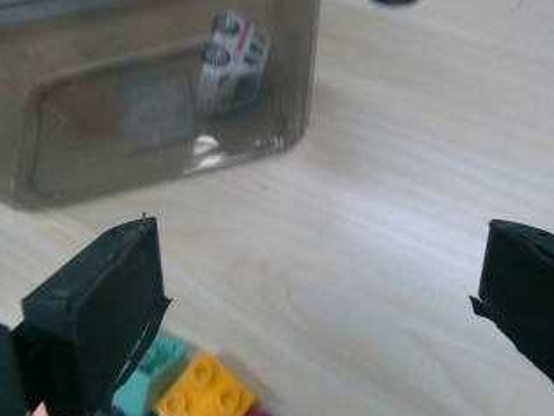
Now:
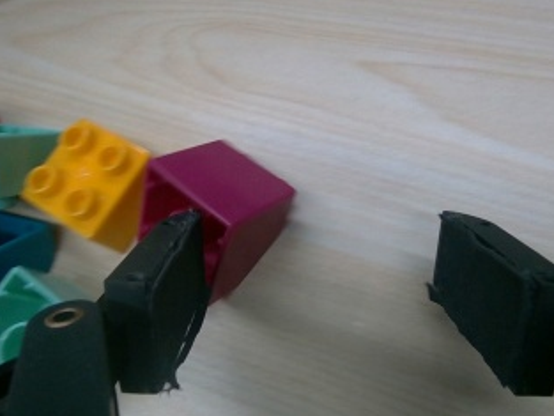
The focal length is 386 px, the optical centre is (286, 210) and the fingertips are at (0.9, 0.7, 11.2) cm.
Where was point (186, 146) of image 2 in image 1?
[275, 375]
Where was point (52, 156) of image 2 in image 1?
[182, 377]
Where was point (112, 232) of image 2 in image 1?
out of view
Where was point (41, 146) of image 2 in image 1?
[175, 367]
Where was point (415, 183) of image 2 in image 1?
out of view
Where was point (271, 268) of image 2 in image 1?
out of view
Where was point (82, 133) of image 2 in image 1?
[206, 370]
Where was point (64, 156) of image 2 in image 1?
[191, 386]
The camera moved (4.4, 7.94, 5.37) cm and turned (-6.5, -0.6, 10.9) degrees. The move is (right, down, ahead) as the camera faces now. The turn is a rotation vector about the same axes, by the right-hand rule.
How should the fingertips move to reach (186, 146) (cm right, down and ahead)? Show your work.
In image 1: (275, 375)
Lens distortion: small
Corrected for the turn = (275, 375) rotated by (6.5, 0.6, -10.9) degrees = (305, 324)
Shift in y = 324 − 146 = 178 px
Pixels from centre = 324 − 210 = 114 px
Depth = (focal length × move down − pixels from centre × move ahead) / shift = (386 × 7.94 − 114 × 5.37) / 178 = (3064.84 − 612.18) / 178 = 2452.66 / 178 = 13.8 cm
Right of the camera = (x − centre x) × depth / focal length = (186 − 286) × 13.8 / 386 = -3.6 cm
Down from the camera = (y − centre y) × depth / focal length = (146 − 210) × 13.8 / 386 = -2.3 cm
From the fingertips = (right, down, depth) − fingertips = (-3.6, -2.3, 13.8) − (0.9, 0.7, 11.2) = (-4.5, -3.0, 2.6) cm
Between the fingers? no
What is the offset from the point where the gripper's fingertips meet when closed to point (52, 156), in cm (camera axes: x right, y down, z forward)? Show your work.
In image 1: (182, 377)
Lens distortion: small
Corrected for the turn = (182, 377) rotated by (6.5, 0.6, -10.9) degrees = (219, 342)
Shift in y = 342 − 156 = 186 px
Pixels from centre = 342 − 210 = 132 px
Depth = (focal length × move down − pixels from centre × move ahead) / shift = (386 × 7.94 − 132 × 5.37) / 186 = (3064.84 − 708.84) / 186 = 2356 / 186 = 12.7 cm
Right of the camera = (x − centre x) × depth / focal length = (52 − 286) × 12.7 / 386 = -7.7 cm
Down from the camera = (y − centre y) × depth / focal length = (156 − 210) × 12.7 / 386 = -1.8 cm
From the fingertips = (right, down, depth) − fingertips = (-7.7, -1.8, 12.7) − (0.9, 0.7, 11.2) = (-8.6, -2.5, 1.5) cm
Between the fingers? no
